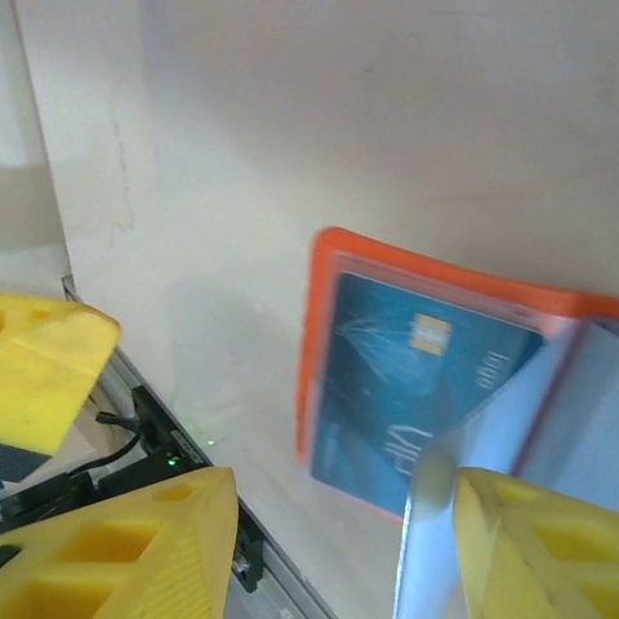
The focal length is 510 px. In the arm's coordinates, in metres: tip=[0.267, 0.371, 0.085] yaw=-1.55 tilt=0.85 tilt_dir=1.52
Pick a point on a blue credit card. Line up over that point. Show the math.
Blue credit card: pixel (415, 360)
Where the gripper would land: (505, 387)
Gap right in the image ≈ -0.022 m
Gap up in the image ≈ 0.001 m
Image right, in the arm's axes = (cos(yaw), sin(yaw)) = (cos(-1.55), sin(-1.55)) = (0.021, -1.000)
Image up, in the arm's axes = (-sin(yaw), cos(yaw)) = (1.000, 0.021)
Move = gap right × image right + gap up × image up = -0.022 × (0.021, -1.000) + 0.001 × (1.000, 0.021) = (0.001, 0.022) m
New position = tip + move = (0.267, 0.371) + (0.001, 0.022) = (0.268, 0.393) m
Distance to move = √(0.001² + 0.022²) = 0.022 m
Lined up to begin with (within 0.02 m)? 0.022 ≥ 0.02, so no
